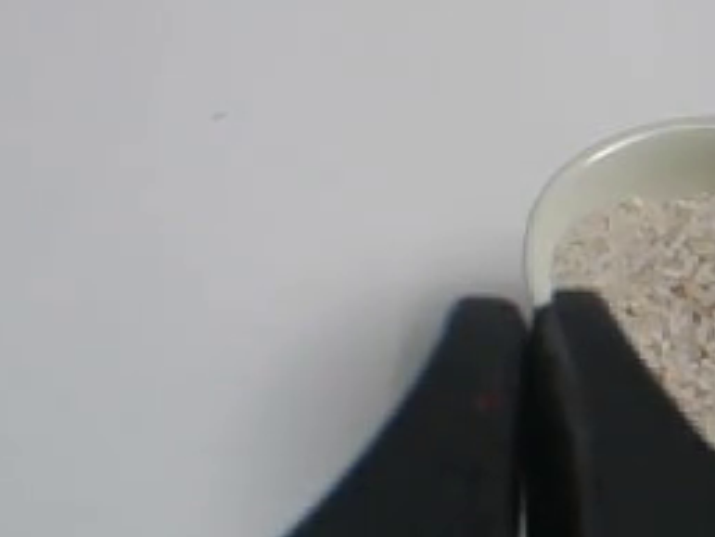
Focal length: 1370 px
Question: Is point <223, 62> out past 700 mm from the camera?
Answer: Nope.

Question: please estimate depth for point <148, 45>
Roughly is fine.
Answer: ~49 cm.

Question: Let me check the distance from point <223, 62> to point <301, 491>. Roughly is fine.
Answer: ~19 cm.

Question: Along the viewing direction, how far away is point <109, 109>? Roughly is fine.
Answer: ~46 cm.

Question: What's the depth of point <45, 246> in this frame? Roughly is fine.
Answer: ~41 cm.

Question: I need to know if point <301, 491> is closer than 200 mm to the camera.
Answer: Nope.

